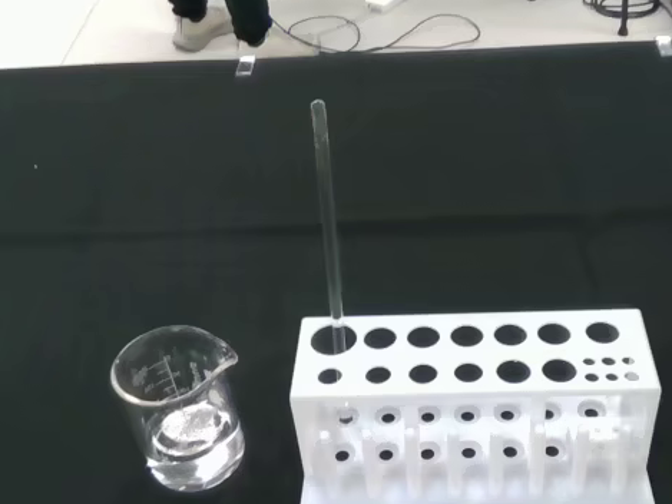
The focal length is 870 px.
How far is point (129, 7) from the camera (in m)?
2.882
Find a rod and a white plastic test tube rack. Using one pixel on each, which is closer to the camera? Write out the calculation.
Rod: at (318, 108), depth ≈ 49.6 cm
White plastic test tube rack: at (493, 413), depth ≈ 54.9 cm
Depths: 49.6 < 54.9
Answer: rod
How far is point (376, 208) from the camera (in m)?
0.825
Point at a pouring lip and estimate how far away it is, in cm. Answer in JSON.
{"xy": [229, 361], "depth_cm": 55.5}
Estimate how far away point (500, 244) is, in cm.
78.0
